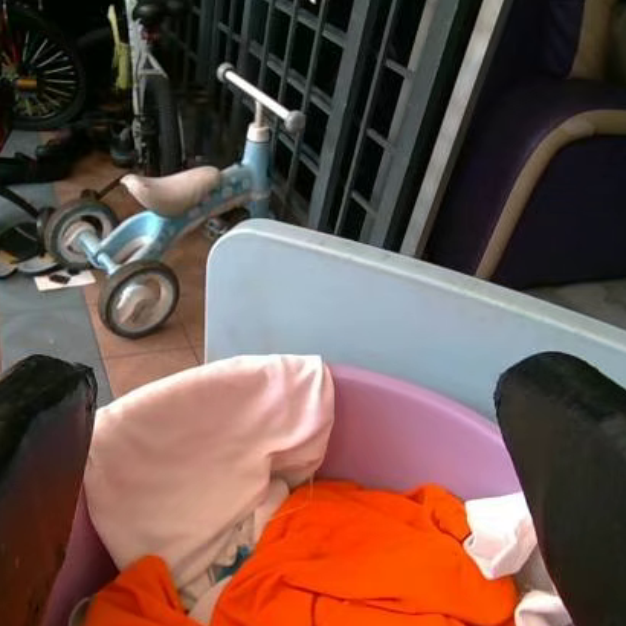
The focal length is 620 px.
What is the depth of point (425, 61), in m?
1.08
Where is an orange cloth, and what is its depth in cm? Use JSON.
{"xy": [359, 608], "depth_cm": 34.2}
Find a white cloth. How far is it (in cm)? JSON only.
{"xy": [503, 542], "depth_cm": 34.9}
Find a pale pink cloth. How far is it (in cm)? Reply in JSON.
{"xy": [197, 451], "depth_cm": 38.8}
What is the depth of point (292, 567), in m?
0.37
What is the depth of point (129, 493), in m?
0.36
